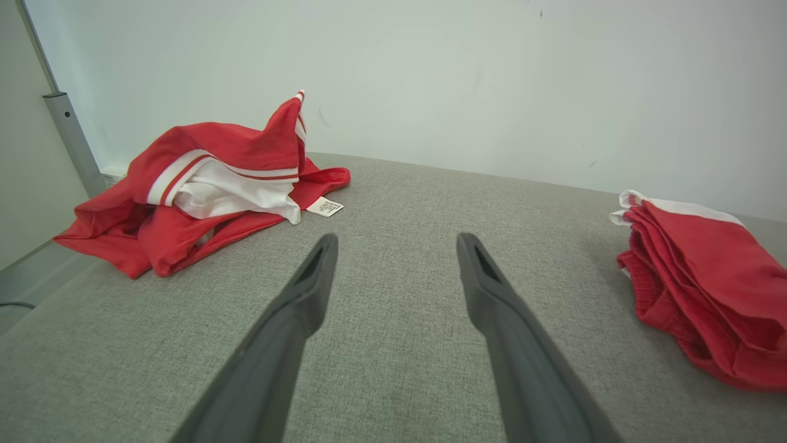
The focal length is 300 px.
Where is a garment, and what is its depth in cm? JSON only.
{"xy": [225, 179], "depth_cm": 26.0}
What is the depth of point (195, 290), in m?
0.224
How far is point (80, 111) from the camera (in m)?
0.671
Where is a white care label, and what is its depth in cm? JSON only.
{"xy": [323, 207], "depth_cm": 31.7}
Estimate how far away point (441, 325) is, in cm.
20.5
